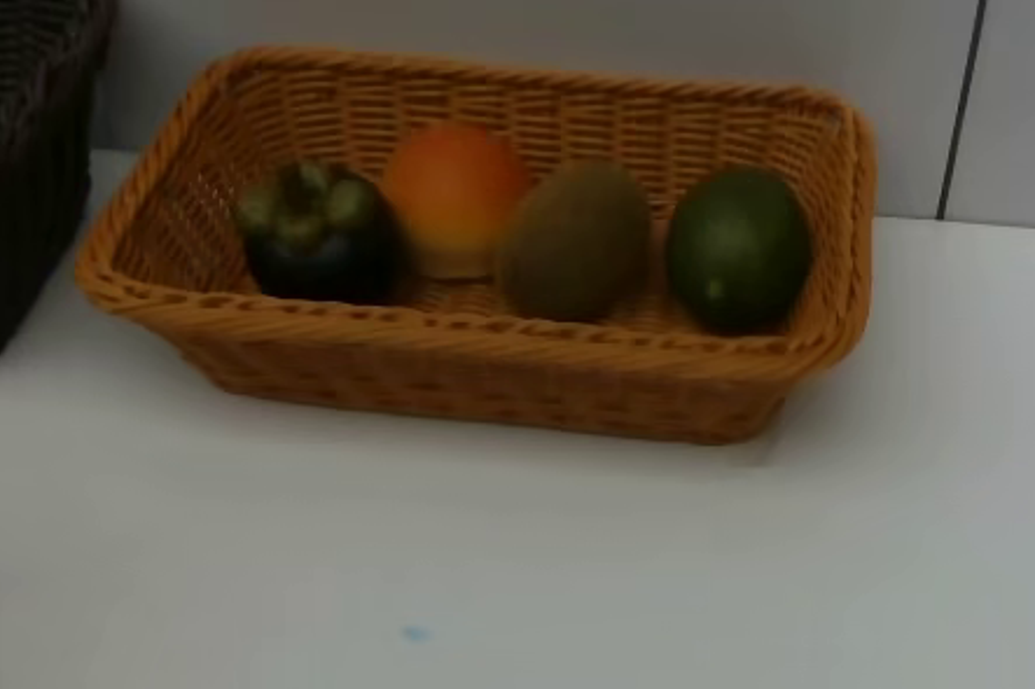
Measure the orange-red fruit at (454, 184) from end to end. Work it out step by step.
Actual span: about 6.4 cm
Endpoints: (418, 261), (481, 128)
Span in the image = sqrt((481 - 418)^2 + (261 - 128)^2) = 147 px
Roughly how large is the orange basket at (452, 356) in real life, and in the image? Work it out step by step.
Actual span: about 29.6 cm
Endpoints: (103, 214), (869, 274)
Span in the image = sqrt((869 - 103)^2 + (274 - 214)^2) = 768 px
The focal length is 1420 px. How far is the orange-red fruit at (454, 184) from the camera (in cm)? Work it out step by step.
Depth = focal length * actual span / span in the image = 1420 * 6.4 / 147 = 61.8 cm
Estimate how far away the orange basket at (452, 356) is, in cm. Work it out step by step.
Depth = focal length * actual span / span in the image = 1420 * 29.6 / 768 = 54.7 cm
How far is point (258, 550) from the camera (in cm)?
52.9
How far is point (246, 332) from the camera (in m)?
0.522
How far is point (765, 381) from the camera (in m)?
0.516
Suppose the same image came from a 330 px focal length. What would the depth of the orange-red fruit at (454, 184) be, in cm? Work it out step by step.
Depth = focal length * actual span / span in the image = 330 * 6.4 / 147 = 14.4 cm
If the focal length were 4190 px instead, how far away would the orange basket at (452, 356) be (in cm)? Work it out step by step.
Depth = focal length * actual span / span in the image = 4190 * 29.6 / 768 = 161.5 cm
